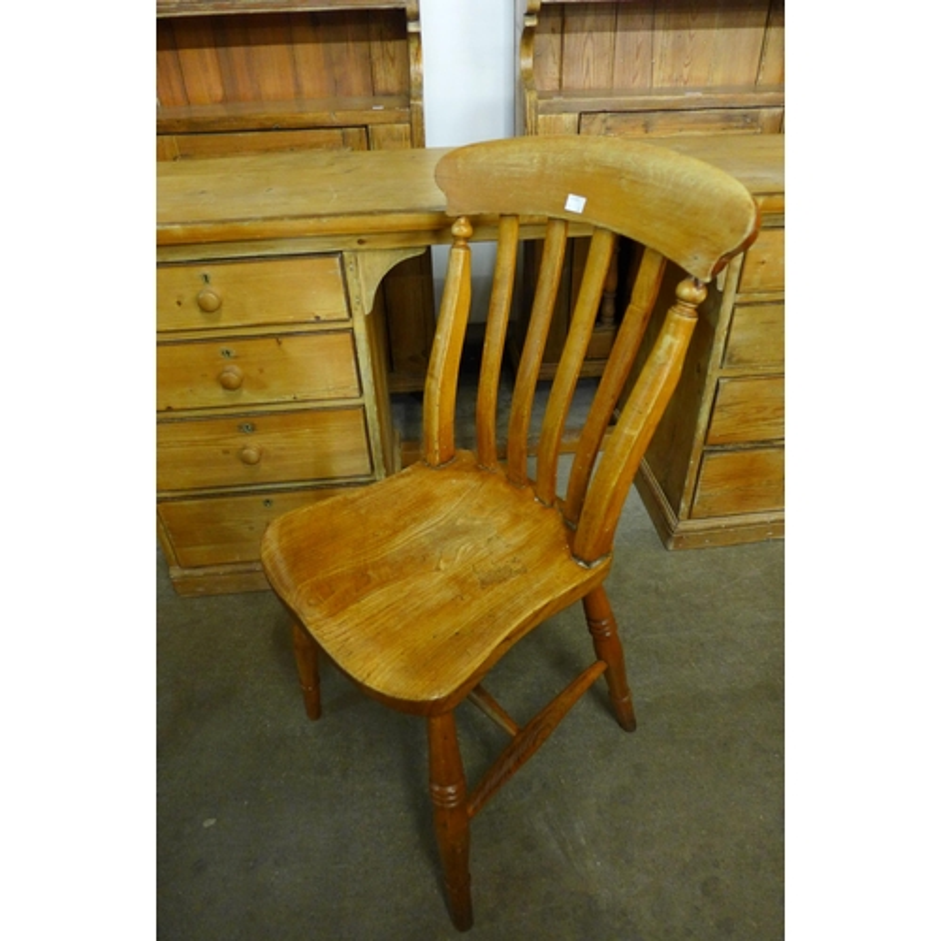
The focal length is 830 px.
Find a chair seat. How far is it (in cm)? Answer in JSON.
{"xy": [424, 576], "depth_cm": 101.7}
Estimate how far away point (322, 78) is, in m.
1.73
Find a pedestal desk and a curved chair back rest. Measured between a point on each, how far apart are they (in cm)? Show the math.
Pedestal desk: at (292, 335), depth ≈ 126.2 cm
Curved chair back rest: at (605, 213), depth ≈ 93.8 cm
Difference in the image plane ≈ 43.2 cm
Depth difference = 126.2 - 93.8 = 32.4 cm
Straight-line distance = sqrt(difference in the image plane^2 + depth difference^2) = sqrt(43.2^2 + 32.4^2) = 54.0 cm
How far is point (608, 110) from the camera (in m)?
1.67
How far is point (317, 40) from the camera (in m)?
1.69
